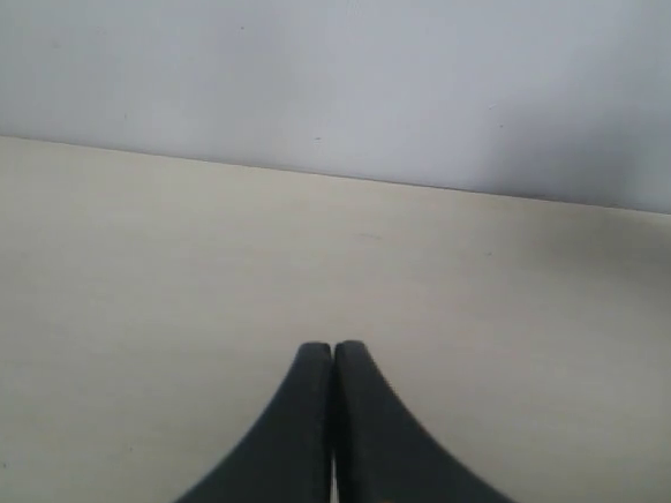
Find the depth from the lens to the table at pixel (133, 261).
510 millimeters.
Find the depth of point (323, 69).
653 millimeters.
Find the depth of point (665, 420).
398 millimeters.
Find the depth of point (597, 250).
589 millimeters.
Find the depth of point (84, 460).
334 millimeters.
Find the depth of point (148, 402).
374 millimeters.
